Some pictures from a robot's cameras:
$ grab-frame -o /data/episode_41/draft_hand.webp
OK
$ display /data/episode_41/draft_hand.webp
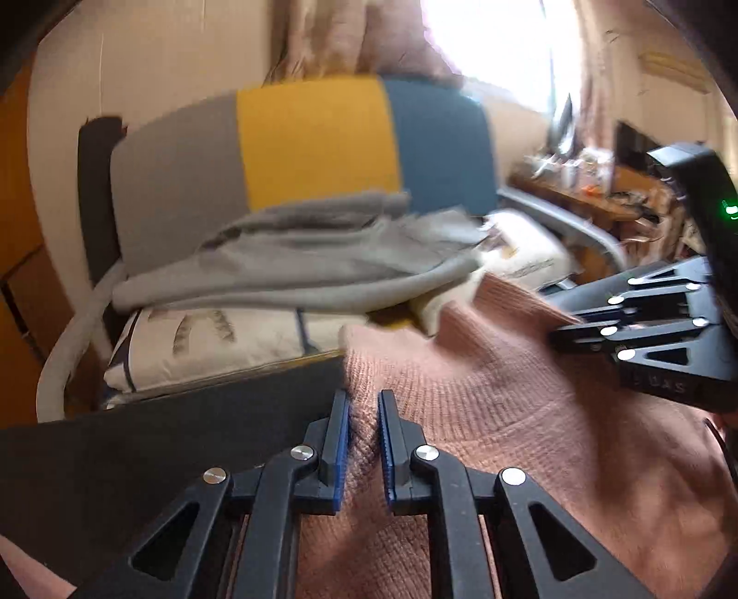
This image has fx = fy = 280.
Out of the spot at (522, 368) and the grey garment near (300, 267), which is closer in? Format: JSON {"estimate": "spot at (522, 368)"}
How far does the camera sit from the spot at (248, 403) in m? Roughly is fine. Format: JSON {"estimate_m": 0.21}
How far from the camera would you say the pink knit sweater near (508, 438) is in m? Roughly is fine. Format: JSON {"estimate_m": 0.13}
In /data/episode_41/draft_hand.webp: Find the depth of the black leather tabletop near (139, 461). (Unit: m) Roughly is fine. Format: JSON {"estimate_m": 0.16}
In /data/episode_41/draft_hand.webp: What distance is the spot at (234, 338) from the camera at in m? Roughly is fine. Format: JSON {"estimate_m": 0.42}
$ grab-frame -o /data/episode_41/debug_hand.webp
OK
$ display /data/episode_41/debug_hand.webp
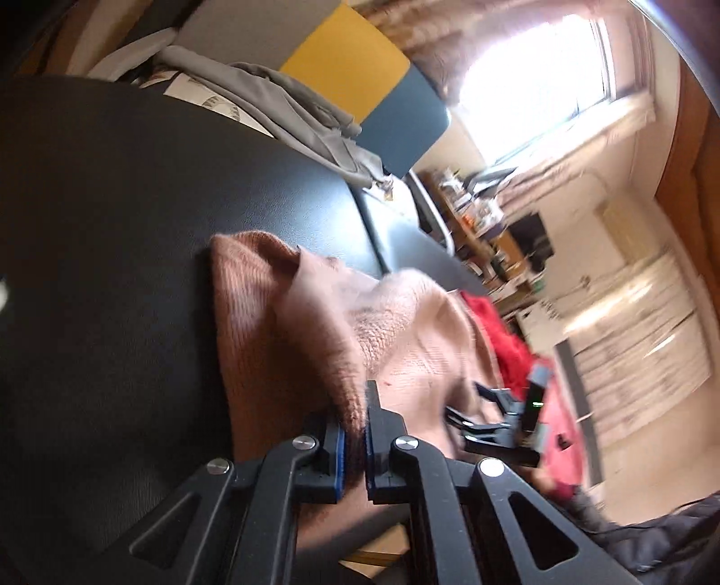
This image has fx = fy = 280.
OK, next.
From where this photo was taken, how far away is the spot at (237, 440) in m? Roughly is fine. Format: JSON {"estimate_m": 0.15}
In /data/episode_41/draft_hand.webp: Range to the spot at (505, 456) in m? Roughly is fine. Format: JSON {"estimate_m": 0.12}
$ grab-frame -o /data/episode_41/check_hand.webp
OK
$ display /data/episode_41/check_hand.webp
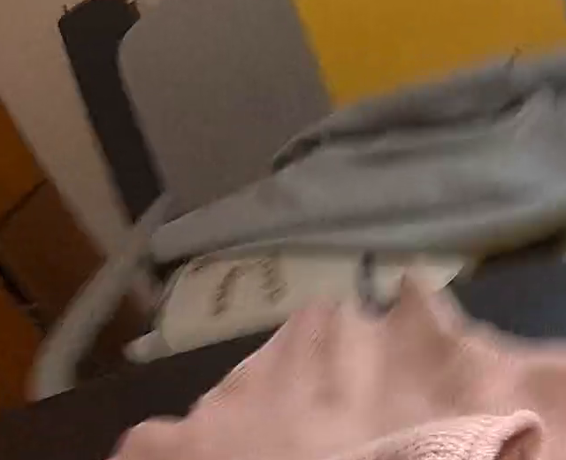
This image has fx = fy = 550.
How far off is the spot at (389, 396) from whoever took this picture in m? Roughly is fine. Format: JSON {"estimate_m": 0.26}
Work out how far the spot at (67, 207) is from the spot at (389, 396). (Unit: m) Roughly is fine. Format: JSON {"estimate_m": 1.45}
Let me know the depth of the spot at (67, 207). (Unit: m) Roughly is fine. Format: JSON {"estimate_m": 1.52}
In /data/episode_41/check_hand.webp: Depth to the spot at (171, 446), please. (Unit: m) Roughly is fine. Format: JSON {"estimate_m": 0.30}
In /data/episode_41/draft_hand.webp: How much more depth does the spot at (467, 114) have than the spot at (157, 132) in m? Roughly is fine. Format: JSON {"estimate_m": 0.22}
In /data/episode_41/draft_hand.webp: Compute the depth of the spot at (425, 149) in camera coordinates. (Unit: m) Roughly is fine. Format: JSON {"estimate_m": 0.69}
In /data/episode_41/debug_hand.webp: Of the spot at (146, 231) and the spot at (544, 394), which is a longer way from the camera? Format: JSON {"estimate": "spot at (544, 394)"}
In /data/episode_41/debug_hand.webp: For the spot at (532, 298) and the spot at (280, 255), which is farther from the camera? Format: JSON {"estimate": "spot at (532, 298)"}
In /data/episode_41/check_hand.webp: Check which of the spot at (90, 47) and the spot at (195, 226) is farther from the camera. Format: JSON {"estimate": "spot at (90, 47)"}
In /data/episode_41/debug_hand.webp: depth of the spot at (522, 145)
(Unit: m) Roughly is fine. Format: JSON {"estimate_m": 1.53}
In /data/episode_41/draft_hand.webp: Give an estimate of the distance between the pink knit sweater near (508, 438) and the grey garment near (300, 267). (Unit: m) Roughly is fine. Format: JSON {"estimate_m": 0.45}
